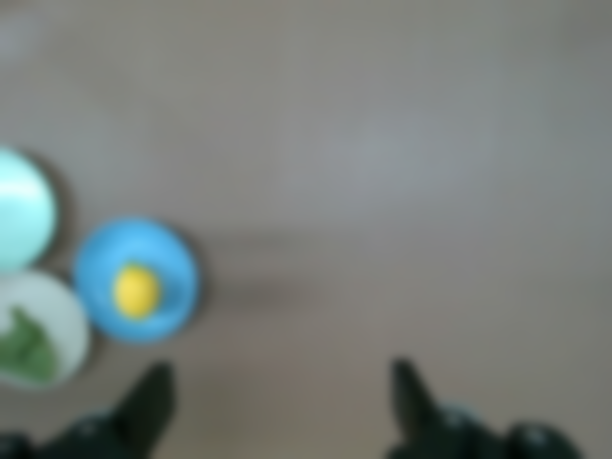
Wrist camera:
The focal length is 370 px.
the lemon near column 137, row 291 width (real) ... 73 mm.
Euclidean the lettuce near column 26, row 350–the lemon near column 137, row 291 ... 248 mm.
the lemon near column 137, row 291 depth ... 550 mm.
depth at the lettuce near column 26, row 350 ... 610 mm.
